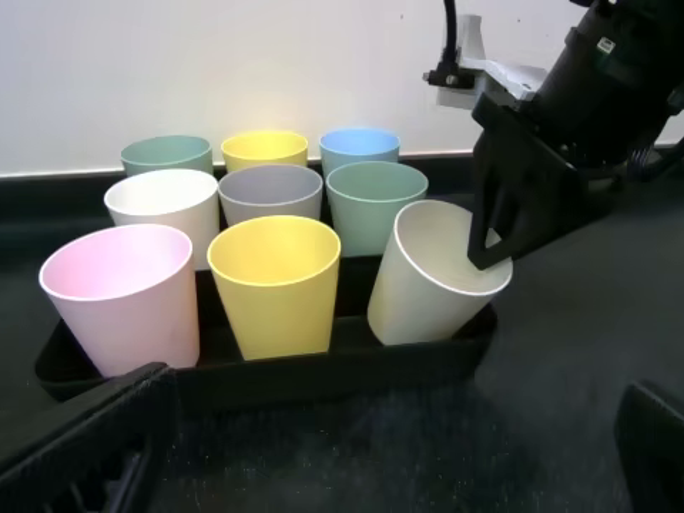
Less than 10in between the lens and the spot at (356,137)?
Nope.
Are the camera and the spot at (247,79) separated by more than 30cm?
Yep.
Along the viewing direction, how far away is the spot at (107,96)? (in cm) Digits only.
44.1
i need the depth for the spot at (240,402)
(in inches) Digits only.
10.9
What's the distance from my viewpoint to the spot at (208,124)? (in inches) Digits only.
18.2
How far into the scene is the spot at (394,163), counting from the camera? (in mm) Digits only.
392
